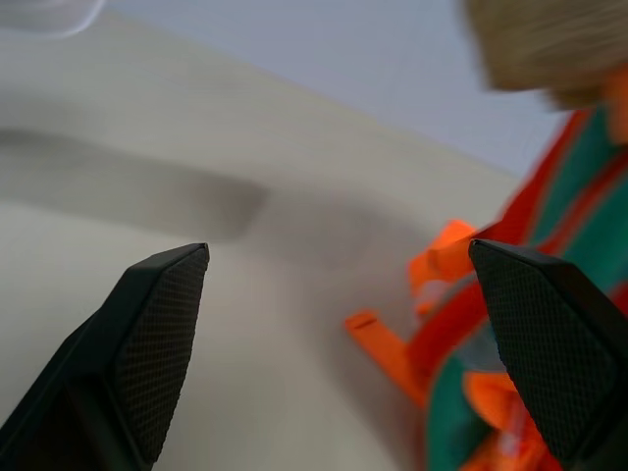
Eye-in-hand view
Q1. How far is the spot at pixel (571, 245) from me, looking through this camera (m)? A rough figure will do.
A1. Approx. 0.10 m.

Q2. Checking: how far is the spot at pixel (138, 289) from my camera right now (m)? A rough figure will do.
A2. Approx. 0.07 m.

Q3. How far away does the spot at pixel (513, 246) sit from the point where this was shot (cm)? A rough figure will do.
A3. Approx. 9 cm.

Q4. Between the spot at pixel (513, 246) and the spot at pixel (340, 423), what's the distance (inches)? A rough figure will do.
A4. Approx. 5 in.

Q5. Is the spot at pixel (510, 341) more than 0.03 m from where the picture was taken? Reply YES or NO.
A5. YES.

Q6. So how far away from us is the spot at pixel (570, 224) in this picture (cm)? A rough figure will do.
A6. Approx. 11 cm.

